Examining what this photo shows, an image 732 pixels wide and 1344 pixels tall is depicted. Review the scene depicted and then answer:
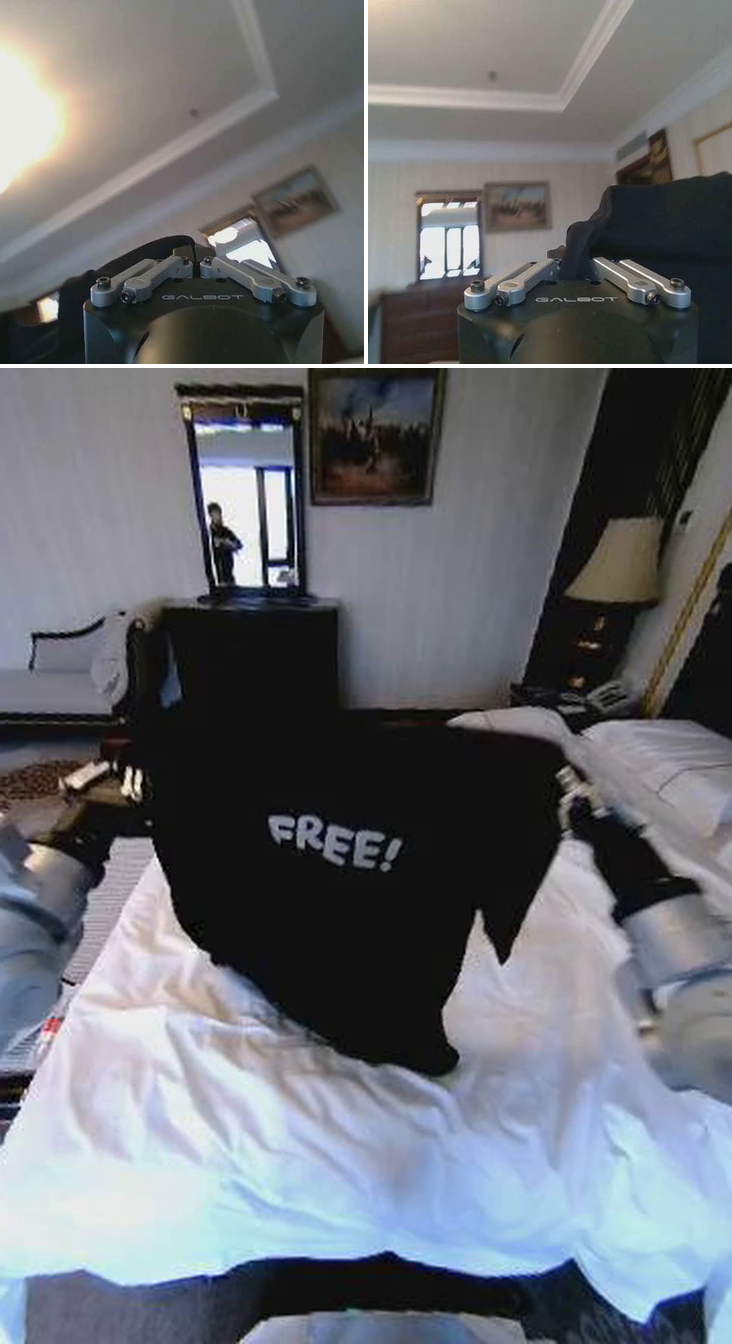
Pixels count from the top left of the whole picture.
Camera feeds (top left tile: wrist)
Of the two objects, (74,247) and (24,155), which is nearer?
(24,155)

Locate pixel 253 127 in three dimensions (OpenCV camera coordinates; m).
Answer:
(0.759, -0.584, 3.164)

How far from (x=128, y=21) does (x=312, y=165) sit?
263.8 centimetres

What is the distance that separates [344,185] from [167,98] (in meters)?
2.22

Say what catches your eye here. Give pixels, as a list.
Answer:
- T-shirt (121, 265)

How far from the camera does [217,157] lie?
11.490ft

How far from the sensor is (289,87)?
2724 mm

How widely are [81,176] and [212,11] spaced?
1.91 metres

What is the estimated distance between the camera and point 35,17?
144.6 centimetres

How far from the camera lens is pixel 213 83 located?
8.058 ft

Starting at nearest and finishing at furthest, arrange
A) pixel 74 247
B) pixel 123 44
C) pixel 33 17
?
1. pixel 33 17
2. pixel 123 44
3. pixel 74 247

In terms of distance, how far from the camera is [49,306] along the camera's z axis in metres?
4.78

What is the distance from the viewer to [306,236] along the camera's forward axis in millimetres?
3330

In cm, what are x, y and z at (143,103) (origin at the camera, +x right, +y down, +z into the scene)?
(-30.2, -61.7, 233.2)

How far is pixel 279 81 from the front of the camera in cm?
258.0

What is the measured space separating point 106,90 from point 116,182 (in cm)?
139.7

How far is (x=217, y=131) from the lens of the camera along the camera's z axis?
9.593ft

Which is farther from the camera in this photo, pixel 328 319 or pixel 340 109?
pixel 340 109
